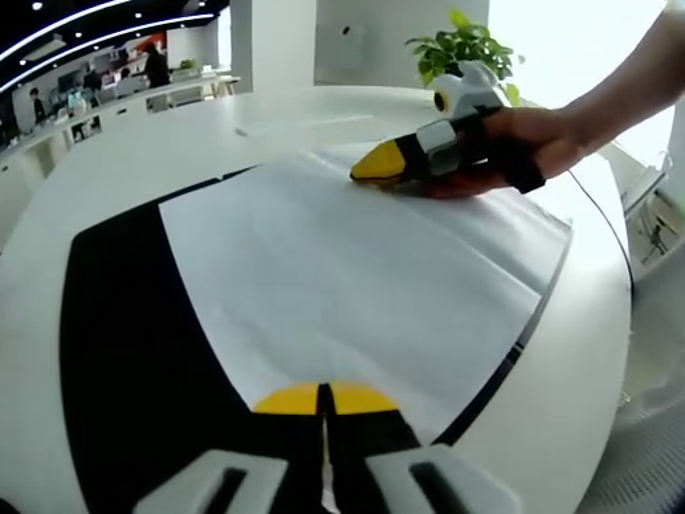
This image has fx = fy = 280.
[request] I'm trying to tell which is farther from the camera, the spot at <391, 37> or the spot at <192, 84>.
[reply] The spot at <391, 37>
[request] depth from camera for the spot at <427, 469>
[reply] 5.3 cm
[request] Tell me the distance between the camera and the spot at <298, 28>.
[reply] 210.3 cm
[request] Which of the spot at <415, 166> or the spot at <301, 370> is the shorter distance from the camera?
[reply] The spot at <301, 370>
[request] The spot at <423, 437> — depth?
[reply] 10.3 cm
